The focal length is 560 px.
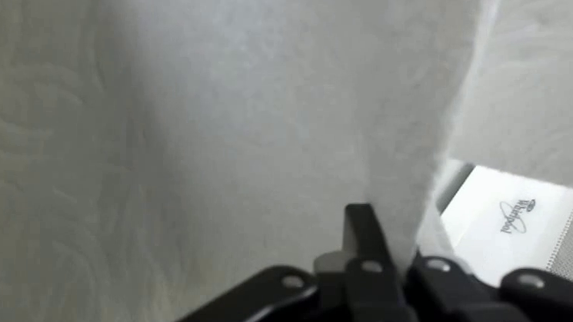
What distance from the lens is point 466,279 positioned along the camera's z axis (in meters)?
0.124

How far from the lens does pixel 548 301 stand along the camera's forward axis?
0.373 ft

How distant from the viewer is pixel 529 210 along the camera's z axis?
0.386 m

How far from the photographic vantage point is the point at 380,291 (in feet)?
0.379

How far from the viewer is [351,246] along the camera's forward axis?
0.484 feet

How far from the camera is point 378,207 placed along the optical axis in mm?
161

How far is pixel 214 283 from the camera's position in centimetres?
19.7

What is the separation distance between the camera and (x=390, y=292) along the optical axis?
0.374ft

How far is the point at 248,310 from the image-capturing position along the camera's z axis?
4.22 inches

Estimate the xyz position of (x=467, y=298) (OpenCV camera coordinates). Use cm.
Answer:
(3.6, 2.8, 11.4)
